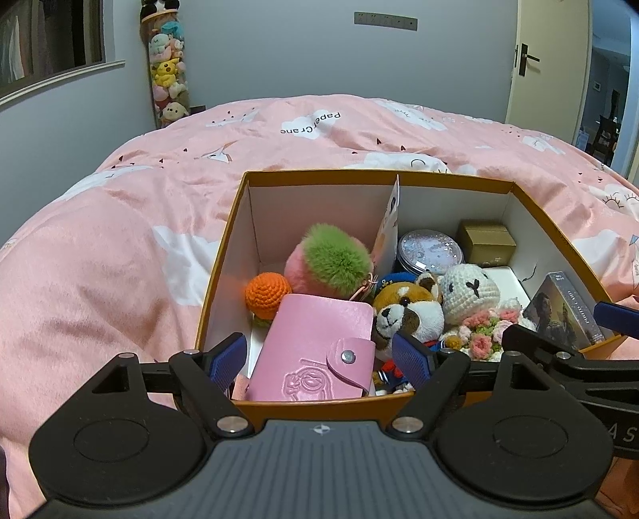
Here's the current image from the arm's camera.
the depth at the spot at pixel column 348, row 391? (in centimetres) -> From where the picture was taken, the spot at pixel column 348, row 391 is about 17.5 centimetres away.
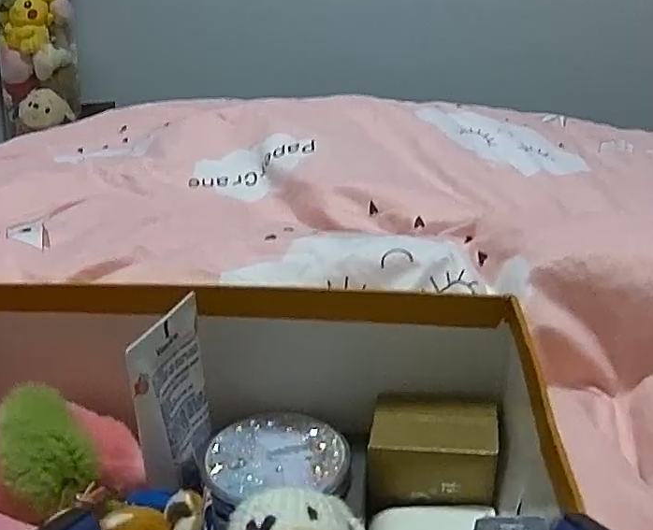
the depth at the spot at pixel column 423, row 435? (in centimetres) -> From where the picture was taken, the spot at pixel column 423, row 435 is about 31.4 centimetres away.
